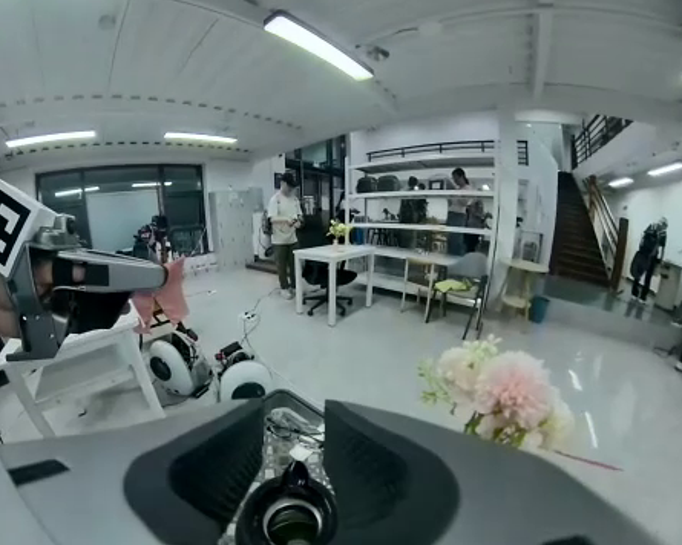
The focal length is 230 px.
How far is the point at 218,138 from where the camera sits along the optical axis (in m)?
3.12

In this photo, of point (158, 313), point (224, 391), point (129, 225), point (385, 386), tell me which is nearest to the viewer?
point (224, 391)

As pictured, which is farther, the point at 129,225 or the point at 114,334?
the point at 129,225

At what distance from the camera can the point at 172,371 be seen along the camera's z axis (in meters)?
1.07

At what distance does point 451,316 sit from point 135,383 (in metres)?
3.19

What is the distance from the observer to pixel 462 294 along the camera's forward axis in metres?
2.17

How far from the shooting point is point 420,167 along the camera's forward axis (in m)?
3.05

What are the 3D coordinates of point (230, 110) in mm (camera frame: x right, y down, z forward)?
(-1548, -2500, 2872)

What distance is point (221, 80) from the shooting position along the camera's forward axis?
205.7 centimetres

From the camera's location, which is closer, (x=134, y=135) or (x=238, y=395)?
(x=238, y=395)

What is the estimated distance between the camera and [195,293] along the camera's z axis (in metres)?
3.21

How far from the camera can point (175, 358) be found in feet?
3.56

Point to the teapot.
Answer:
[285, 522]

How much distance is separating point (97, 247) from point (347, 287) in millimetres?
4921

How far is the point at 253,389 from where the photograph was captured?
3.257ft

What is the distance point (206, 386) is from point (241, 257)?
4215 mm

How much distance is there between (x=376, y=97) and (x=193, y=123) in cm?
280.5

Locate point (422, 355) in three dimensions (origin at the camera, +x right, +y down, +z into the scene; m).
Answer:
(0.697, 0.685, 1.876)
